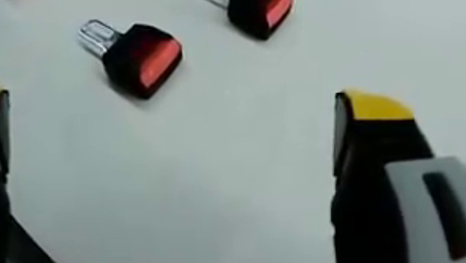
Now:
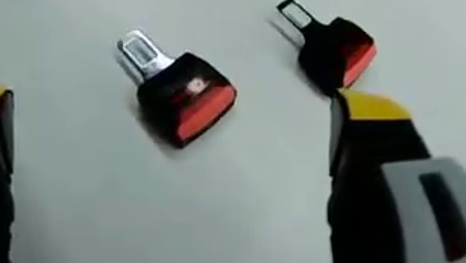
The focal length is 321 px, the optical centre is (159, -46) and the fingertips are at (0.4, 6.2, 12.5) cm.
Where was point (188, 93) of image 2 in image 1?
[141, 49]
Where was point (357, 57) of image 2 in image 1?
[275, 2]
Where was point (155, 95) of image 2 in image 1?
[116, 60]
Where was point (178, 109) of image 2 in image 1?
[137, 64]
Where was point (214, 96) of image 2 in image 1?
[164, 51]
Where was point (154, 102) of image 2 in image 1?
[116, 65]
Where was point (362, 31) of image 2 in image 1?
out of view
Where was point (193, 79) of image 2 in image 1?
[143, 39]
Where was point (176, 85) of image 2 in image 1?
[131, 46]
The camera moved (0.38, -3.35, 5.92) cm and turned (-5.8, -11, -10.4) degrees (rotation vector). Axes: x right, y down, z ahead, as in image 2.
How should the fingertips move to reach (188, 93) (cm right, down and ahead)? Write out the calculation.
In image 1: (141, 49)
Lens distortion: too large to triangulate
Depth by eye ≈ 17.3 cm
Right of the camera ≈ 1.7 cm
Down from the camera ≈ 8.1 cm
Offset = (right, down, depth) − fingertips = (1.7, 8.1, 17.3) − (0.4, 6.2, 12.5) = (1.3, 1.9, 4.8) cm
Between the fingers? no
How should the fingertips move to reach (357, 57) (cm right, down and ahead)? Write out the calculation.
In image 1: (275, 2)
Lens distortion: too large to triangulate
Depth by eye ≈ 18.2 cm
Right of the camera ≈ 13.6 cm
Down from the camera ≈ 7.1 cm
Offset = (right, down, depth) − fingertips = (13.6, 7.1, 18.2) − (0.4, 6.2, 12.5) = (13.2, 0.9, 5.7) cm
Between the fingers? no
